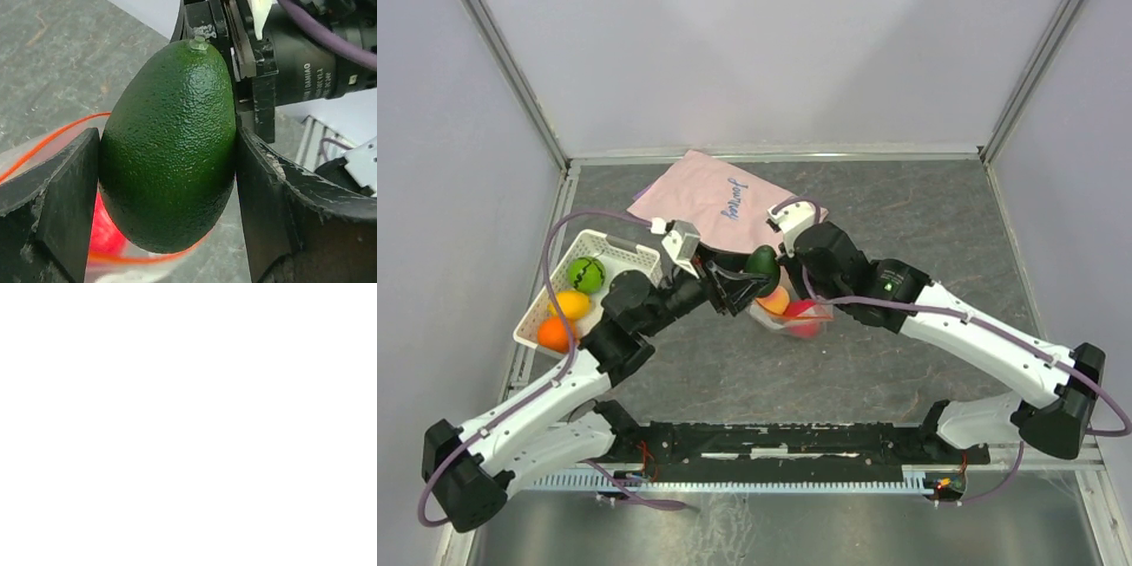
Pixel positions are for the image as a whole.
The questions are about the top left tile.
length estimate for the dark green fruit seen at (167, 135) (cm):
8
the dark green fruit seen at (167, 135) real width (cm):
5
